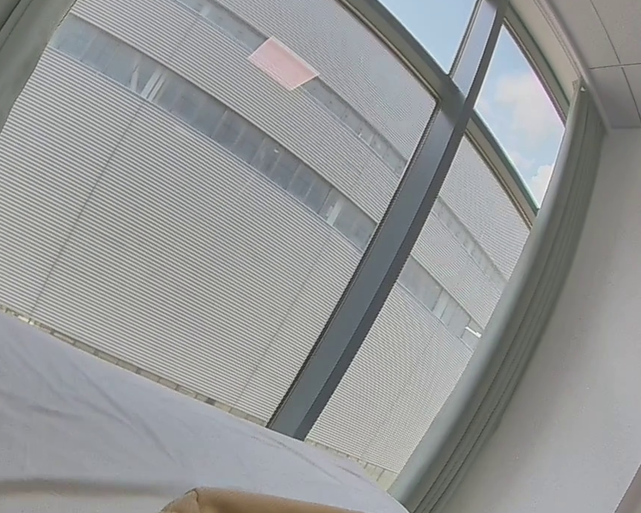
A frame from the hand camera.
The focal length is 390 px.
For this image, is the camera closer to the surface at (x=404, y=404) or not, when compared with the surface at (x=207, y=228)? Nope
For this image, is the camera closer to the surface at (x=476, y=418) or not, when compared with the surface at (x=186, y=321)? Nope
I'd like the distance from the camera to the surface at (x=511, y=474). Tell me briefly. It's about 5.7 feet away.
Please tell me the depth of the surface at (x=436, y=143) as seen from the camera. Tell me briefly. Estimated at 5.7 feet.
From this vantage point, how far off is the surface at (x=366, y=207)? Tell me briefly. Roughly 5.4 feet from the viewpoint.
